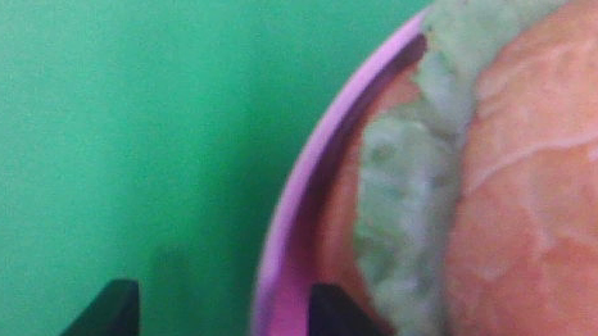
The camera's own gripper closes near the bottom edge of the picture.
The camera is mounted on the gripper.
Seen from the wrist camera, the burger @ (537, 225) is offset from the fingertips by 40 millimetres to the right.
